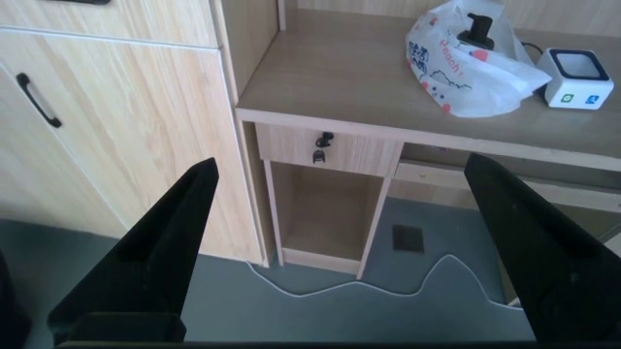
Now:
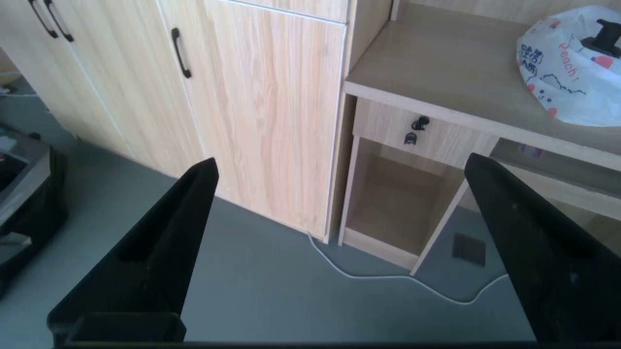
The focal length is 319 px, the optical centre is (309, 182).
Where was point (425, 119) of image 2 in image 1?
[329, 135]
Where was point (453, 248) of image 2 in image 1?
[393, 241]
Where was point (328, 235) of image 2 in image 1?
[266, 258]
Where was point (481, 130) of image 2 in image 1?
[385, 137]
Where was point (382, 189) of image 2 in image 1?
[314, 198]
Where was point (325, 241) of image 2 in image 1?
[265, 265]
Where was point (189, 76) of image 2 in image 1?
[59, 124]
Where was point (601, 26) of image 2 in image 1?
[472, 20]
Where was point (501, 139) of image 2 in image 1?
[405, 143]
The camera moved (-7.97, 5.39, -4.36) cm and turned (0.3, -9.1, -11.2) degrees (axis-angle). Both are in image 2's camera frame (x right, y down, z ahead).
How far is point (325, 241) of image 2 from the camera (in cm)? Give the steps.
Same point in image 1: (265, 265)
Lens distortion: small
With the camera's turn undone = (265, 265) rotated by (-0.3, 9.1, 11.2) degrees = (300, 261)
Parallax in x = 300 − 325 = -25 px
Pixels from centre = 300 − 309 = -9 px
Depth = (focal length × move right − pixels from centre × move ahead) / parallax = (319 × (-7.97) − (-9) × (-4.36)) / (-25) = (-2542.43 − 39.24) / (-25) = -2581.67 / (-25) = 103.3 cm
